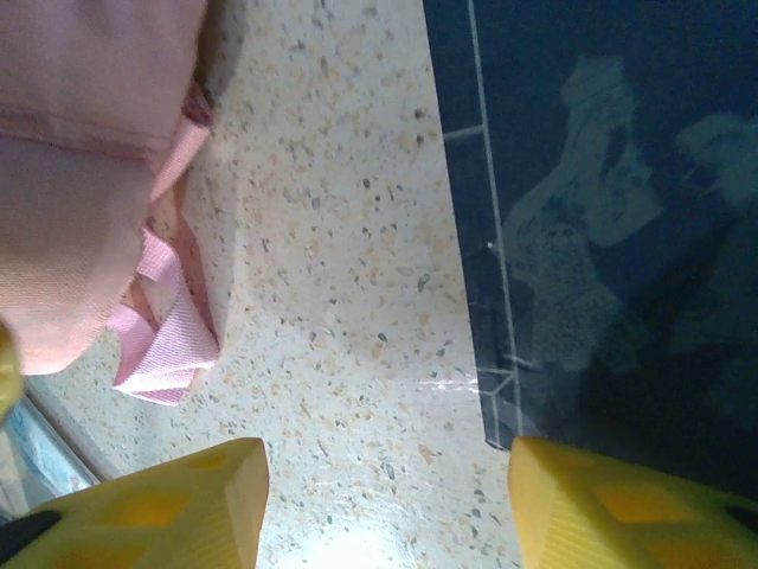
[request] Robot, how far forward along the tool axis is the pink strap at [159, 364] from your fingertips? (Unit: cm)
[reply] 7.1
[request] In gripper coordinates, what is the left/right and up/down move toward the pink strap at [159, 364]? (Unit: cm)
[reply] left 8.3, then down 2.8
